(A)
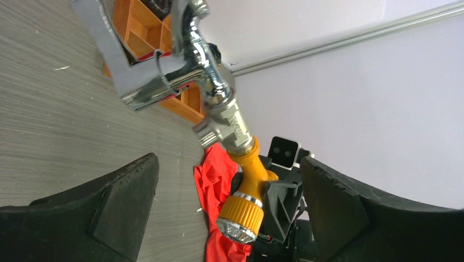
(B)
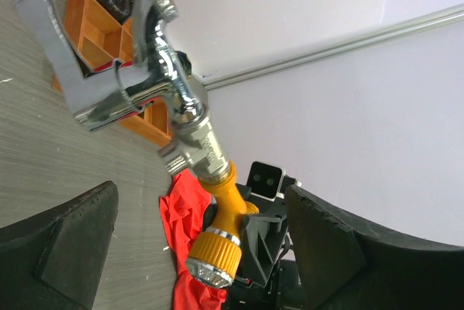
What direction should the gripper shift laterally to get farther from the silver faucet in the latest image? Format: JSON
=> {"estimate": "right"}
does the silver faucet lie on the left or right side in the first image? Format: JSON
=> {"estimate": "left"}
